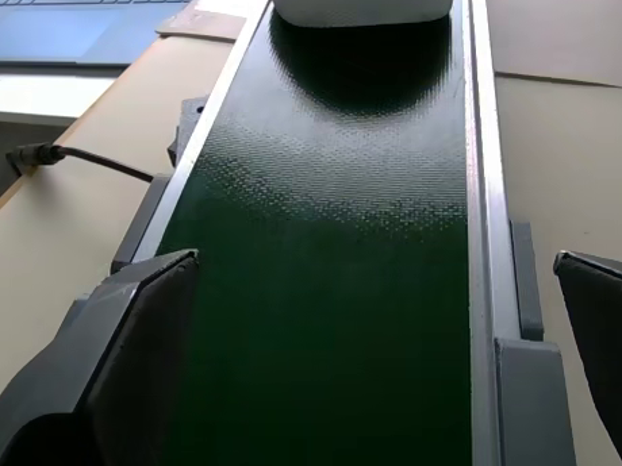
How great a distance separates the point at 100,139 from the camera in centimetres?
29.5

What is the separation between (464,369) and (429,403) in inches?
0.46

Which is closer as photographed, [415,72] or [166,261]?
[166,261]

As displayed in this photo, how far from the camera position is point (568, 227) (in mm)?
210

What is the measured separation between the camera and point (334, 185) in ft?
0.538

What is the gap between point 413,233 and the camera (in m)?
0.148

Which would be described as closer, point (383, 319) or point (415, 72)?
point (383, 319)

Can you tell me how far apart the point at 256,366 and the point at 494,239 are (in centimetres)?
6.8

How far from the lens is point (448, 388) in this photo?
119mm

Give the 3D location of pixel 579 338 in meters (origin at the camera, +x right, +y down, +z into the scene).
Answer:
(0.050, 0.020, 0.096)

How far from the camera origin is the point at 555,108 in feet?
0.861

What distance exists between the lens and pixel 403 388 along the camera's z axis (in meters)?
0.121

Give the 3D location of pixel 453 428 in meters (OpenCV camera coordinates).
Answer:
(0.031, 0.043, 0.114)

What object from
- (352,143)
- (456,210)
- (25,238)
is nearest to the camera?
(456,210)

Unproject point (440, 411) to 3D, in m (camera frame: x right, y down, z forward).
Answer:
(0.029, 0.040, 0.117)

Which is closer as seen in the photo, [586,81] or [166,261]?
[166,261]

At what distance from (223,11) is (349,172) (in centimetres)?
26.5

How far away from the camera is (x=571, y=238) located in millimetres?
207

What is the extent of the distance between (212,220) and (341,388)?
2.62 inches

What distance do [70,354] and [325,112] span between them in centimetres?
13.3

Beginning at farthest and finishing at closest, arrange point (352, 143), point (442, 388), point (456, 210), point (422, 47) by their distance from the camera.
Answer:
point (422, 47) → point (352, 143) → point (456, 210) → point (442, 388)

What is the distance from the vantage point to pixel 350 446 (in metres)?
0.115

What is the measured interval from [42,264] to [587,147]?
250mm
